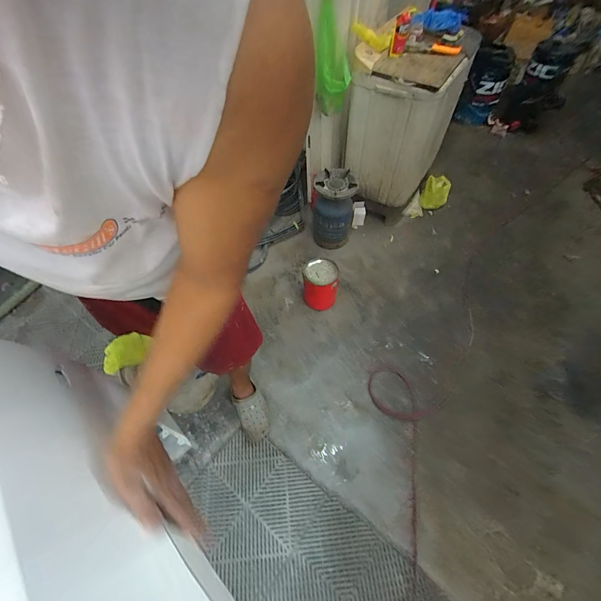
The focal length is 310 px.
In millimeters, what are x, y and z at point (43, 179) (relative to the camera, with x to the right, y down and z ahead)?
(-163, -77, 195)

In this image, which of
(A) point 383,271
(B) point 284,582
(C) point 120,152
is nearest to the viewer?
(C) point 120,152

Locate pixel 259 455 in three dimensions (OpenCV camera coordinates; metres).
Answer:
(-0.153, 0.578, 1.144)

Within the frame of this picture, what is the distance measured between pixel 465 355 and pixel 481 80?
1.898 metres

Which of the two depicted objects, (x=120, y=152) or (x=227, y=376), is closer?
(x=120, y=152)

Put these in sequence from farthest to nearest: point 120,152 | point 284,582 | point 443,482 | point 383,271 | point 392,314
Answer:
point 383,271
point 392,314
point 443,482
point 284,582
point 120,152

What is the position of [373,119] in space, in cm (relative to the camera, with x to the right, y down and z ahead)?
(32.8, -80.8, 137.2)

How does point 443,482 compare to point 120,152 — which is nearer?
point 120,152

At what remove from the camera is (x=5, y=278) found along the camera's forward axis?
63.43 inches

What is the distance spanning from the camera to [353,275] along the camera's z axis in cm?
160.9

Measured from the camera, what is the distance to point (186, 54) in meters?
0.162

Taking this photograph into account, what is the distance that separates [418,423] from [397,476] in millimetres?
214

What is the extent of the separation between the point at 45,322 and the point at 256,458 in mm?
1237

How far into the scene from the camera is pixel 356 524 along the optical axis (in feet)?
3.374

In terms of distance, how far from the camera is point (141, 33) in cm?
15.5

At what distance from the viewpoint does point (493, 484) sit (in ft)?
3.639

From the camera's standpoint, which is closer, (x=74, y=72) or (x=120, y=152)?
(x=74, y=72)

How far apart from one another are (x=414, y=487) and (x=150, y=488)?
1.042 meters

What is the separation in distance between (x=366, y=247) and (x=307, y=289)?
466 millimetres

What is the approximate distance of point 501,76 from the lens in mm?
2002

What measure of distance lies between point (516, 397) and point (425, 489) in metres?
0.554

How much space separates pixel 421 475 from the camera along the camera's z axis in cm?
113.2

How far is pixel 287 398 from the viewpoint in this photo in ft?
4.250
